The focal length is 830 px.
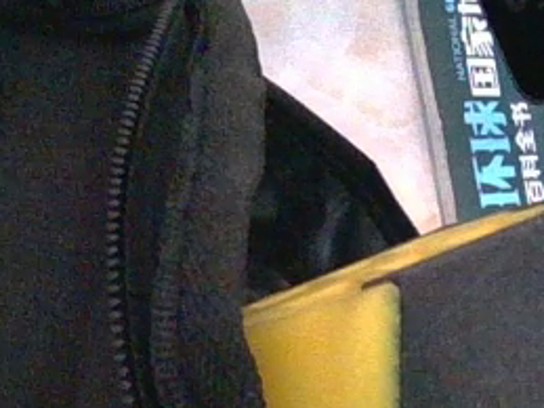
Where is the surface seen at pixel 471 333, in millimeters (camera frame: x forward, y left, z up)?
(98, -24, -15)

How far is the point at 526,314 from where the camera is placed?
0.097 meters

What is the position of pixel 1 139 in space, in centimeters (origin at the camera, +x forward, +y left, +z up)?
(26.3, 8.5, 2.0)

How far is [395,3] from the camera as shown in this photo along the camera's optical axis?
0.407 m

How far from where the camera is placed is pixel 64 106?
0.264 meters

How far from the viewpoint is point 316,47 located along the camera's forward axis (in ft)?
1.244

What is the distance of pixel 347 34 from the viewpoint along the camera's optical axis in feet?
1.277

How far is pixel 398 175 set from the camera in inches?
15.08

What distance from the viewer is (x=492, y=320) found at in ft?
0.320

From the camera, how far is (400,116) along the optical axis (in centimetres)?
39.1

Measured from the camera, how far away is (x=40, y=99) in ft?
0.870

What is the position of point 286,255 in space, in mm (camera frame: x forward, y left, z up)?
(257, -5, -16)

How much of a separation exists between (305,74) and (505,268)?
0.926 feet

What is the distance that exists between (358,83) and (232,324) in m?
0.289
